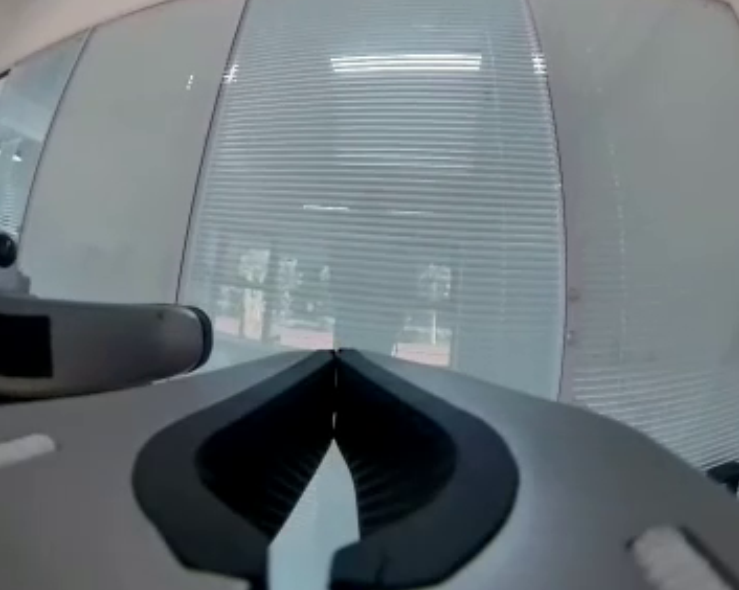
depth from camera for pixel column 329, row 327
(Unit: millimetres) 865 millimetres.
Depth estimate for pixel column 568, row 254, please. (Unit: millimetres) 788 millimetres.
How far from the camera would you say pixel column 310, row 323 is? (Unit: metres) 0.870 metres.
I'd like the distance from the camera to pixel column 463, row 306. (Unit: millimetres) 832 millimetres.
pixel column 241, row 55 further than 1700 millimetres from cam No.
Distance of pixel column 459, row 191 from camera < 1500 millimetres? Yes.
